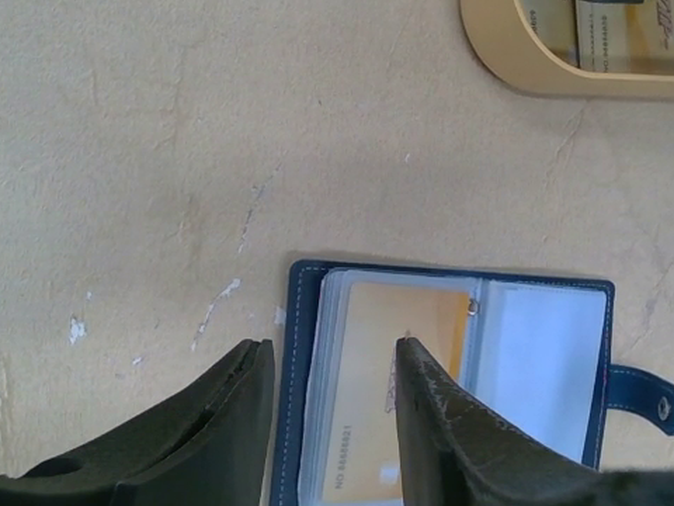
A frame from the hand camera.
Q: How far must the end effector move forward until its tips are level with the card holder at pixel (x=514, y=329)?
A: 6.6 centimetres
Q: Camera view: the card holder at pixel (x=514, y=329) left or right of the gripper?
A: Right
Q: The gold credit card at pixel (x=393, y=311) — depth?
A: 23.5 centimetres
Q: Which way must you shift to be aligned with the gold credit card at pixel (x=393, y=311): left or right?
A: Right
